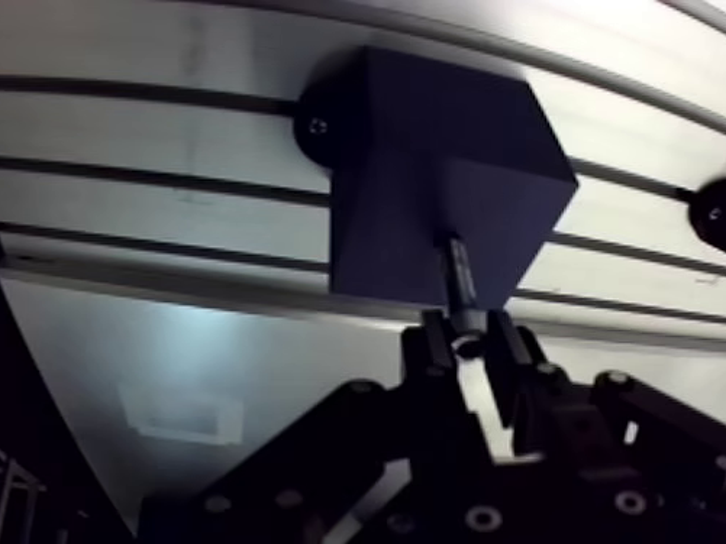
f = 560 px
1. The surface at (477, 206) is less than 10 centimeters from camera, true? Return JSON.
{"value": false}
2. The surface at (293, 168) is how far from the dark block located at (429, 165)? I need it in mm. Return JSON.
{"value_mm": 103}
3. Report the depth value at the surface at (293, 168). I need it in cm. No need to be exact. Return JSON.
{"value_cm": 26}
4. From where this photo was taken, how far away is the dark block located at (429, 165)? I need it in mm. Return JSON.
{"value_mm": 173}
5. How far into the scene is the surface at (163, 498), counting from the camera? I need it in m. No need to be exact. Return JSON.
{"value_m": 0.58}
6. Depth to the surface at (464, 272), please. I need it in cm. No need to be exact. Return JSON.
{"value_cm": 18}
